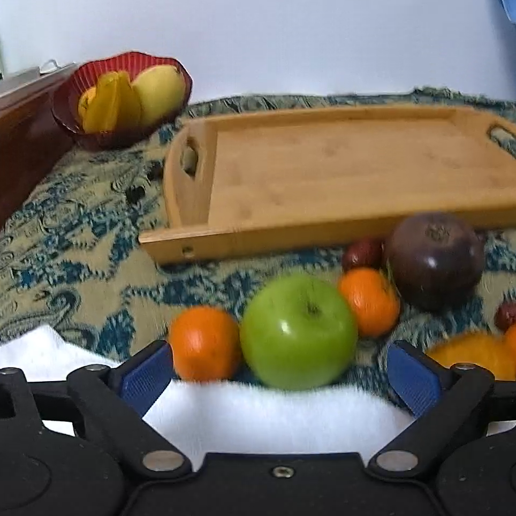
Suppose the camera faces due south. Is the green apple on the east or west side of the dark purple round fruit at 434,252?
east
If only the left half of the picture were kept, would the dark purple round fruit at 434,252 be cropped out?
yes
